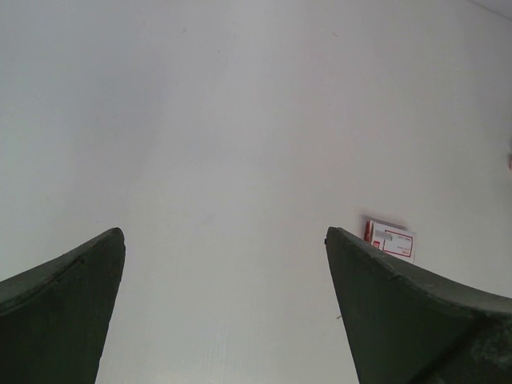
**Is the gripper going to be short of the box at (390, 239) even after moving 6 cm in the direction it points?
A. Yes
B. No**
A.

**Align with the box at (390, 239): left or right?
A. left
B. right**
B.

